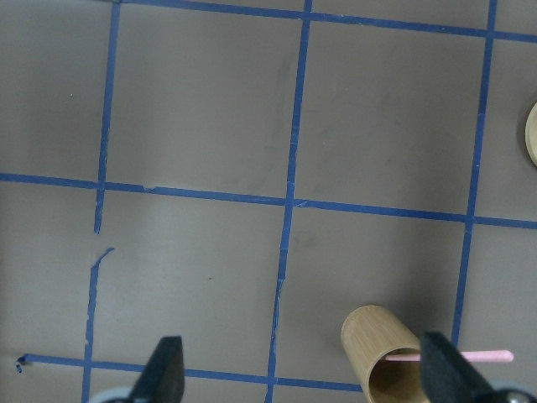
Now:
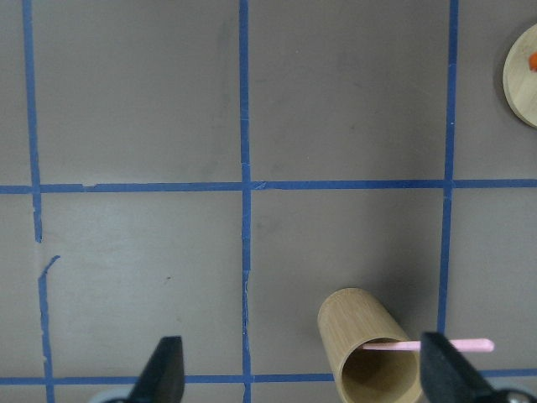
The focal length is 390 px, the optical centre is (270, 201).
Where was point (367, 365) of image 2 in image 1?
[388, 375]
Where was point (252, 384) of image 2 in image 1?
[275, 386]
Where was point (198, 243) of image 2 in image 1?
[240, 250]
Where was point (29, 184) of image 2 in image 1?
[95, 180]
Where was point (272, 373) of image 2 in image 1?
[294, 377]
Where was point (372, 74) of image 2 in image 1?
[411, 115]
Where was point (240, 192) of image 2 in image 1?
[283, 207]
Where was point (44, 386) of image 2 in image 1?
[82, 368]
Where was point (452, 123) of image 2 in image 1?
[477, 166]
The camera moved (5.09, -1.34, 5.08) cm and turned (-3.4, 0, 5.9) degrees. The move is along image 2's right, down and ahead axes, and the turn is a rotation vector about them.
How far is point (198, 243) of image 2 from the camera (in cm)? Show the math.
Same point in image 1: (240, 250)
Lens distortion: small
Without the rotation = (240, 250) rotated by (3.4, 0, -5.9) degrees = (244, 229)
Shift in x = 244 - 198 = 46 px
Pixels from centre = 244 - 270 = -26 px
Depth = (focal length · move right - pixels from centre · move ahead) / shift = (390 · 5.09 - (-26) · 5.08) / 46 = (1985.1 - (-132.08)) / 46 = 2117.18 / 46 = 46.0 cm
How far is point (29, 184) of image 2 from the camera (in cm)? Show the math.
Same point in image 1: (95, 180)
Lens distortion: small
Without the rotation = (95, 180) rotated by (3.4, 0, -5.9) degrees = (92, 175)
Shift in x = 92 - 29 = 63 px
Pixels from centre = 92 - 270 = -178 px
Depth = (focal length · move right - pixels from centre · move ahead) / shift = (390 · 5.09 - (-178) · 5.08) / 63 = (1985.1 - (-904.24)) / 63 = 2889.34 / 63 = 45.9 cm
